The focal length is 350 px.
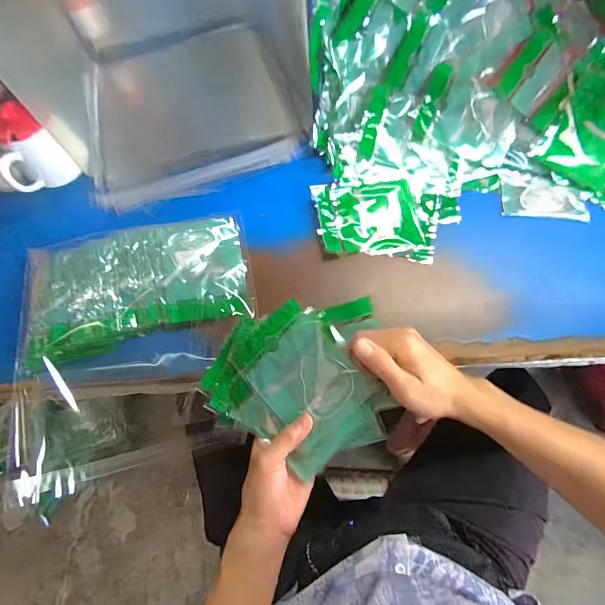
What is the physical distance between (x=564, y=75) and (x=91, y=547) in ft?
4.91

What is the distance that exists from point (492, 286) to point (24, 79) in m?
0.62

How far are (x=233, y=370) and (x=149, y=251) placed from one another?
194 mm

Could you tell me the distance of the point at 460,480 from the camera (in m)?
0.57

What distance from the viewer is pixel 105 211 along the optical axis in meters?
0.52

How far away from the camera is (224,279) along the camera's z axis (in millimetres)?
455

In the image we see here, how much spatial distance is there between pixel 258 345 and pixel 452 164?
36.9cm

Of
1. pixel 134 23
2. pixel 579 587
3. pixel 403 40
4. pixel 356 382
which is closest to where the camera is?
pixel 356 382

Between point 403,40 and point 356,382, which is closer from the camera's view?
point 356,382

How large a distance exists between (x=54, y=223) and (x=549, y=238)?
0.69 metres

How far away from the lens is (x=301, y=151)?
53.6 cm

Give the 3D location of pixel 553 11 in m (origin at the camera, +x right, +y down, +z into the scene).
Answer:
(0.342, -0.396, 0.479)

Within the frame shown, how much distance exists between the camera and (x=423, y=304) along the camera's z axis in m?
0.44

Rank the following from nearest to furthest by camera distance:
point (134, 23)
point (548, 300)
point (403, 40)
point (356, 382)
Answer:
point (356, 382)
point (548, 300)
point (403, 40)
point (134, 23)

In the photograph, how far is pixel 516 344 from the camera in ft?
1.34

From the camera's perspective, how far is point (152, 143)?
0.81 m

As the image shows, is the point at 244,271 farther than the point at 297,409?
Yes

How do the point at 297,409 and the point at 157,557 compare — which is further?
the point at 157,557

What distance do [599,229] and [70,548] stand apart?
4.673 ft

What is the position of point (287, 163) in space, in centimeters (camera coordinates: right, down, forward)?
(-2.2, -21.2, 53.5)

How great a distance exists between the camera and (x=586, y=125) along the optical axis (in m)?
0.48

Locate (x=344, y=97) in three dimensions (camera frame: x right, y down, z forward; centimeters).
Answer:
(6.0, -29.0, 49.6)

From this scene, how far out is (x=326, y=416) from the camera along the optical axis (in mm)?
367
